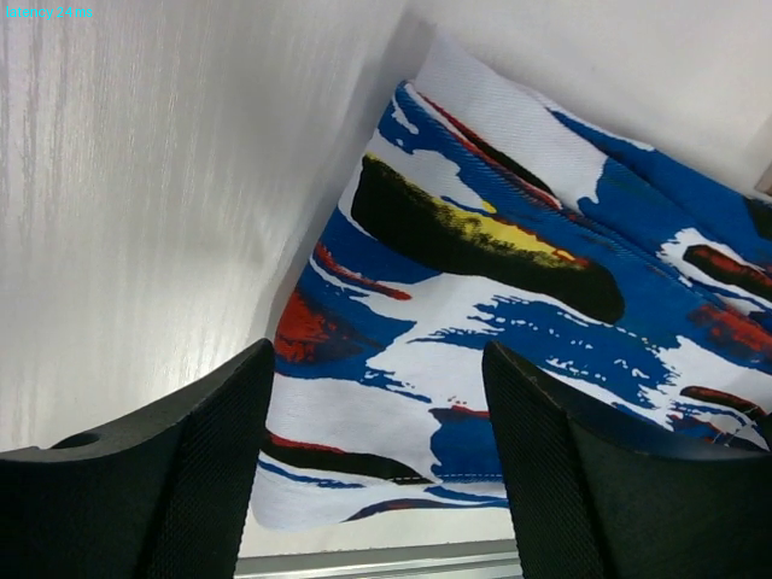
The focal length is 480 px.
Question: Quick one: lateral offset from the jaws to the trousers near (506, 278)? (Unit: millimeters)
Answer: 51 right

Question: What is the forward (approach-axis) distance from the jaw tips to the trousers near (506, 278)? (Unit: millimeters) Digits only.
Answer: 41

